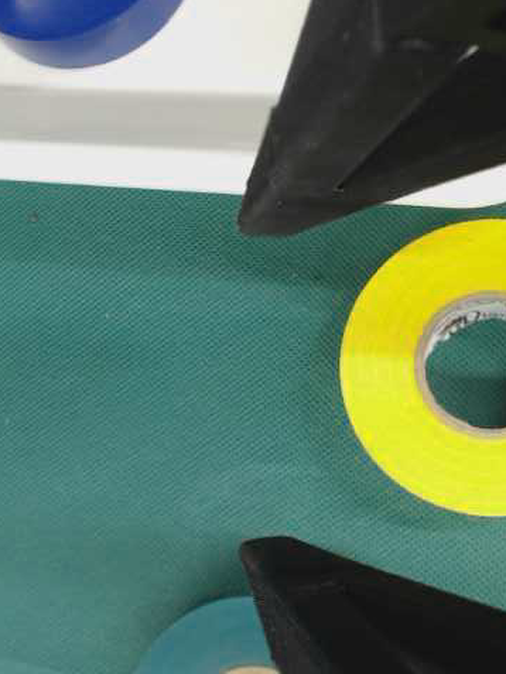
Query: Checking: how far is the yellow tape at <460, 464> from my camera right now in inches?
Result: 8.8 inches
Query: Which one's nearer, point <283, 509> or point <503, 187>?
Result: point <503, 187>
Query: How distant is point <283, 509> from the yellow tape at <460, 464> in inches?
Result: 2.0 inches
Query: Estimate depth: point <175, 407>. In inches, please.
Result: 10.2 inches
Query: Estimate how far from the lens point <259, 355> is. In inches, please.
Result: 10.1 inches
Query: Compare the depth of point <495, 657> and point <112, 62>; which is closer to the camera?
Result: point <495, 657>
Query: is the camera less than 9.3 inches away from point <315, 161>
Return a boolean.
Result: true
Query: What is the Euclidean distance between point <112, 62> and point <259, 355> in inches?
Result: 3.9 inches
